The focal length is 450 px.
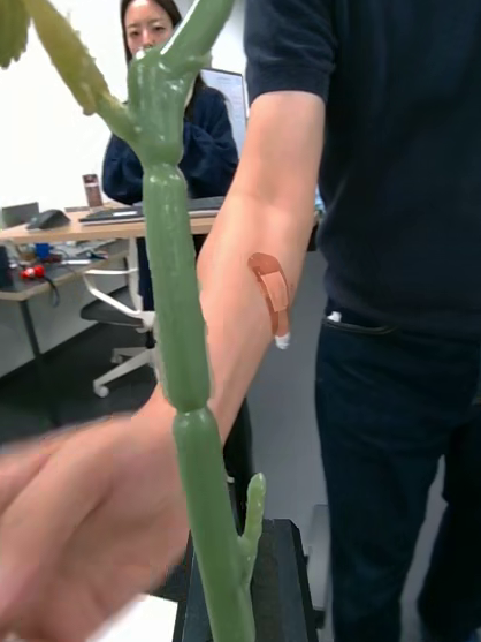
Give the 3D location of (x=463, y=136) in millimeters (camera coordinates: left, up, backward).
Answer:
(-210, 174, -420)

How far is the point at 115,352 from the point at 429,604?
2.152 meters

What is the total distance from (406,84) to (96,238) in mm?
694

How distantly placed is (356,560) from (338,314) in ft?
1.479

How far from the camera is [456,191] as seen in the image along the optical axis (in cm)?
44.6

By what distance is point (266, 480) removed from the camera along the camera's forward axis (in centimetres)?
172.1

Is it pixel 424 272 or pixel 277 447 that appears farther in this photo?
pixel 277 447

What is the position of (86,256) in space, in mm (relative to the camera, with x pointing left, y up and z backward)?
(805, 338, -2352)

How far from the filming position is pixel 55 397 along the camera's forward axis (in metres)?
2.453

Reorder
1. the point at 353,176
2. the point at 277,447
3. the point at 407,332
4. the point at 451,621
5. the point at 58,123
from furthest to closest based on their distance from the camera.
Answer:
the point at 58,123
the point at 277,447
the point at 451,621
the point at 407,332
the point at 353,176

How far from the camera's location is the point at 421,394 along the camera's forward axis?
603 millimetres

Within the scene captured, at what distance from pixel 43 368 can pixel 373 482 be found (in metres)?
1.751

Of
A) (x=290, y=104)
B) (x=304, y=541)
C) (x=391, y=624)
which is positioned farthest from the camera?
(x=304, y=541)

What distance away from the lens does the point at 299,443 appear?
74.61 inches

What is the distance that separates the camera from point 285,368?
2507 millimetres

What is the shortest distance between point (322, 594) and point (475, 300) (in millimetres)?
1064

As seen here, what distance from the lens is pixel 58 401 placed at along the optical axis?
2398 mm

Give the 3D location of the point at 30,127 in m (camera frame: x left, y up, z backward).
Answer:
(1.213, 1.118, -2.549)

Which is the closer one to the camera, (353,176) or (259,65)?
(259,65)

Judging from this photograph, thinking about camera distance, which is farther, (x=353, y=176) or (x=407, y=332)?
(x=407, y=332)

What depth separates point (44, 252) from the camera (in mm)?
2312

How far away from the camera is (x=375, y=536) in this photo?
2.416 feet

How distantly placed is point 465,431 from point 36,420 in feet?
6.972
